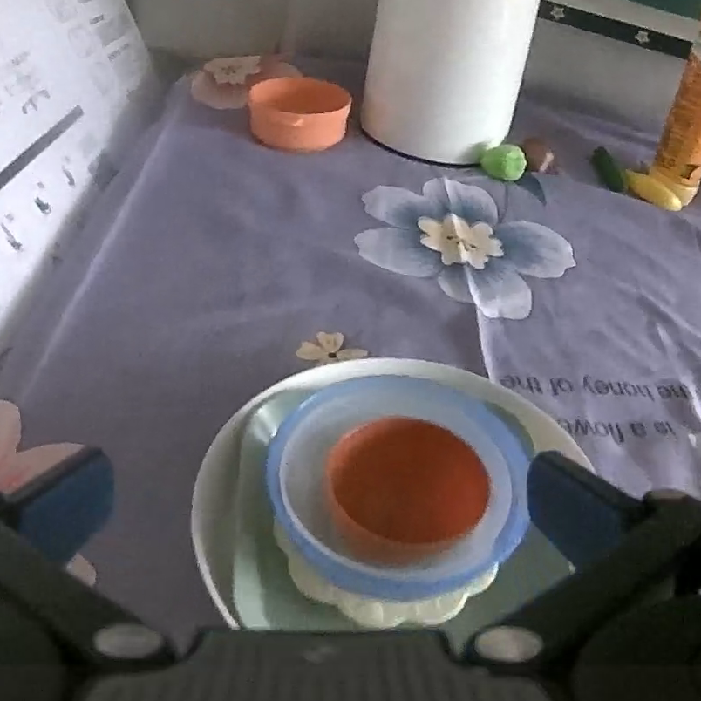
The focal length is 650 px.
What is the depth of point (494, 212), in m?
0.511
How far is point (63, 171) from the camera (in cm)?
48.1
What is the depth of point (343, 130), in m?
0.574
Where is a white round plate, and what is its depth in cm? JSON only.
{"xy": [216, 506], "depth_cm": 26.5}
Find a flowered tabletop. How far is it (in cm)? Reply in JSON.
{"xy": [225, 262], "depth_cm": 42.5}
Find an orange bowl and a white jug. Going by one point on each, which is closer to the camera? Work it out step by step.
Orange bowl: pixel (408, 493), depth ≈ 25.7 cm
White jug: pixel (456, 0), depth ≈ 48.4 cm
Compare the depths: 25.7 < 48.4
Closer to the camera: orange bowl
